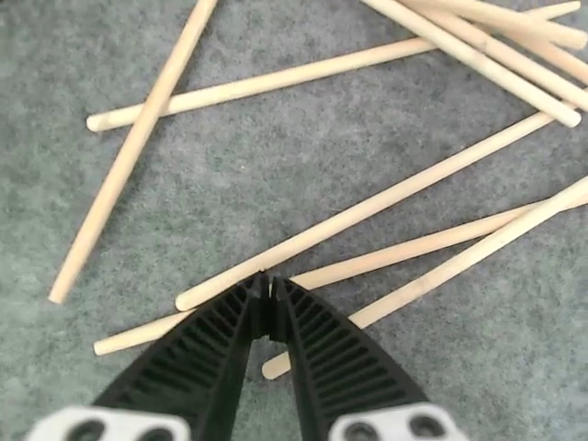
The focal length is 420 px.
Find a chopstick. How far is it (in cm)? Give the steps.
Position in the image: (386, 203)
Endpoints: (176, 305), (548, 116)
Size in pixels = sqrt((548 - 176)^2 + (305 - 116)^2) = 417 px
Physical size: about 15.3 cm
Distance from the camera = focal length * physical size / size in pixels = 420 * 15.3 / 417 = 15.4 cm
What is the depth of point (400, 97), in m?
0.16
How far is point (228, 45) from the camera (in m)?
0.15
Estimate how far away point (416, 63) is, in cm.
16.1
